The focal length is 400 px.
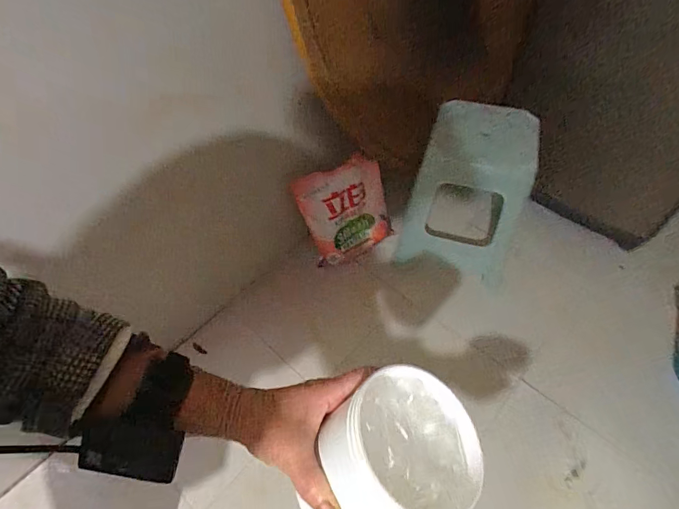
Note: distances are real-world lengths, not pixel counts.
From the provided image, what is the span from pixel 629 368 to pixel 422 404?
974 millimetres

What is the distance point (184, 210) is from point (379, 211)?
630 millimetres

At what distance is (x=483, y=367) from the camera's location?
1096 mm

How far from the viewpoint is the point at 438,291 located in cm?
122.3

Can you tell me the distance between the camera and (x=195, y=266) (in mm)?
1253

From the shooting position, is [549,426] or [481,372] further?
[481,372]

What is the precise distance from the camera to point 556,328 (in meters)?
1.09

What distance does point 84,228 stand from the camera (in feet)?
3.65

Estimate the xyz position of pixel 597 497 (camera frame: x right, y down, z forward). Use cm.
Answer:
(56.7, 53.5, 86.8)

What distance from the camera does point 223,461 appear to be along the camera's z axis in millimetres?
957

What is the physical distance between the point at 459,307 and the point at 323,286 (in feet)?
1.42

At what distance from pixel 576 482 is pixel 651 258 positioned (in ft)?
2.62

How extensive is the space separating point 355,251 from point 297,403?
99.6 centimetres

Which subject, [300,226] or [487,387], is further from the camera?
[300,226]

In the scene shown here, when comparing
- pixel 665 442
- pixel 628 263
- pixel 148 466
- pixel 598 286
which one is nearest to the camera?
pixel 148 466

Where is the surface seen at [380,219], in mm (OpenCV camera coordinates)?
(141, -121, 1364)

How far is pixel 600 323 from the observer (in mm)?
1089

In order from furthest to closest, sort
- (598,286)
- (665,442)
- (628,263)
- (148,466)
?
(628,263) → (598,286) → (665,442) → (148,466)

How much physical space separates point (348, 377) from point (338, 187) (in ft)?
3.08

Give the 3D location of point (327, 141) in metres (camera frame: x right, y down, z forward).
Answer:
(-0.034, -0.315, 1.102)

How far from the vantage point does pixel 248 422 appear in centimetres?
33.7

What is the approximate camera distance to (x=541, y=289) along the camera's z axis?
1.14m
